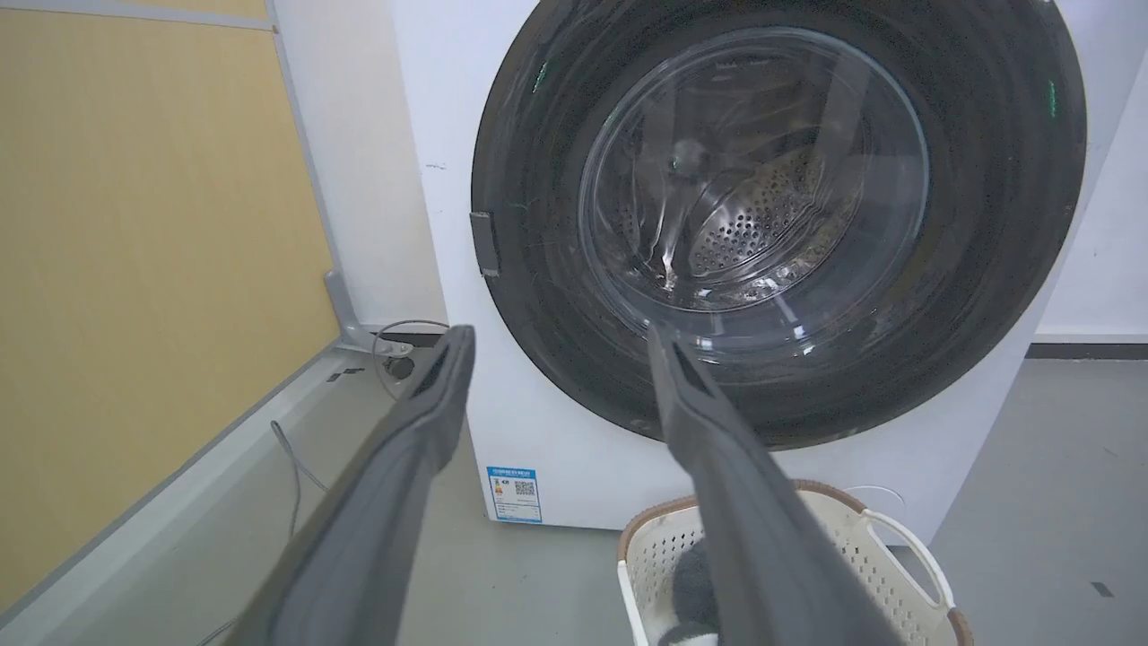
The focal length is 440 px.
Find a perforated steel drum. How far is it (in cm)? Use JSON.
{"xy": [753, 225], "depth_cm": 45.9}
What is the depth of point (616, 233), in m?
0.47
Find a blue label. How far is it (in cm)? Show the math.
Pixel: (514, 491)
Opposite edges: (490, 497), (538, 492)
Apparent size = sqrt((538 - 490)^2 + (497 - 492)^2) = 48 px
Real size ≈ 7.2 cm
Depth = focal length * real size / apparent size = 440 * 7.2 / 48 = 66.0 cm
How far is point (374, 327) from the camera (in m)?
1.20
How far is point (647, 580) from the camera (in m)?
0.53
